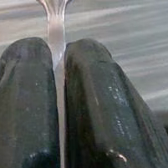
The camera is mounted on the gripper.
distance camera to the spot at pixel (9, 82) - 7.3 centimetres
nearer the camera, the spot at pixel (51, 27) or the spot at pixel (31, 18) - the spot at pixel (51, 27)
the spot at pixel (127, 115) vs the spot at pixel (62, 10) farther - the spot at pixel (62, 10)
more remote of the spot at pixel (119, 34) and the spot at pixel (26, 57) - the spot at pixel (119, 34)
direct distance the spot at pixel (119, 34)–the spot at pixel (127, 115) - 27.1 centimetres
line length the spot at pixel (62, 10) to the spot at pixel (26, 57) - 4.0 centimetres
